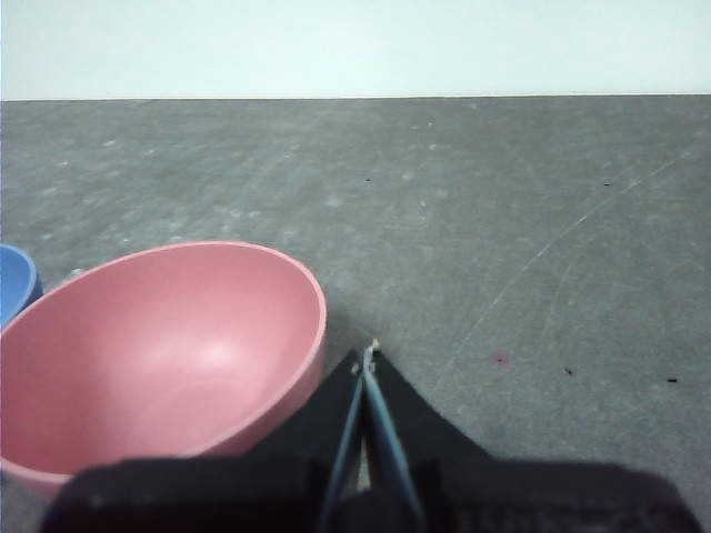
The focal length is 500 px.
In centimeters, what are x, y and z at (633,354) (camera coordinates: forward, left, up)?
(29.0, -15.5, -5.2)

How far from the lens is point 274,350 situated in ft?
0.92

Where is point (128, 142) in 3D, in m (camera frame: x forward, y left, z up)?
(0.658, 0.308, 0.160)

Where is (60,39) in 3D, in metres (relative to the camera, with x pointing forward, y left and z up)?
(0.806, 0.489, 0.364)

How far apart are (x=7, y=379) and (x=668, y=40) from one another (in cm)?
76.0

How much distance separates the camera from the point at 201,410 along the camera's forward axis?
27.3cm

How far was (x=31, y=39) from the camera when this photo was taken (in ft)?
2.68

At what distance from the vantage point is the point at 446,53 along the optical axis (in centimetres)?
70.4

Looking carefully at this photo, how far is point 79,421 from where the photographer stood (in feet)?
0.81

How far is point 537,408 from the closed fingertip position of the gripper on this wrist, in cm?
16.6

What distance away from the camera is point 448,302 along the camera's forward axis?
1.116 ft

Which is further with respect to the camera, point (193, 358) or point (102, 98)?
point (102, 98)

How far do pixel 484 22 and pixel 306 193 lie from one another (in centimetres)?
37.7

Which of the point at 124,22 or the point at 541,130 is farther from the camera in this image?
the point at 124,22

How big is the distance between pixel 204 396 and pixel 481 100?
58.0 cm

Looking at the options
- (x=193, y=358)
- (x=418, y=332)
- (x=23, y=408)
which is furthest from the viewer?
(x=418, y=332)

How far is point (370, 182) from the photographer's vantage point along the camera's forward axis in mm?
508

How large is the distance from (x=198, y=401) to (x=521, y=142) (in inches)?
17.69

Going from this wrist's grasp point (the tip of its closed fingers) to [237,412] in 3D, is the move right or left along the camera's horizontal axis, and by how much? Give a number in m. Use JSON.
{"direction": "left", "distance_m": 0.068}

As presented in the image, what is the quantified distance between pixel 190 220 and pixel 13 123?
51.4 centimetres

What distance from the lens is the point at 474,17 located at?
2.201 feet

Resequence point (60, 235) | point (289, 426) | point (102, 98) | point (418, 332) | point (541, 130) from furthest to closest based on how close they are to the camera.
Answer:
point (102, 98)
point (541, 130)
point (60, 235)
point (418, 332)
point (289, 426)

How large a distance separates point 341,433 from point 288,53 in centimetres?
75.4

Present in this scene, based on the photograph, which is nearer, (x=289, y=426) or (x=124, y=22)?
(x=289, y=426)

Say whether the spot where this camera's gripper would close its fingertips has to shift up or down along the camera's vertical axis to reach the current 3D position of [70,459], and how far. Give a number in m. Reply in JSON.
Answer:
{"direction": "down", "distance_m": 0.062}

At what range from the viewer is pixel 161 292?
287mm

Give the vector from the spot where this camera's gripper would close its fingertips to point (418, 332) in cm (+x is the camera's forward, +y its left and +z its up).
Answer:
(18.4, -3.4, -1.7)
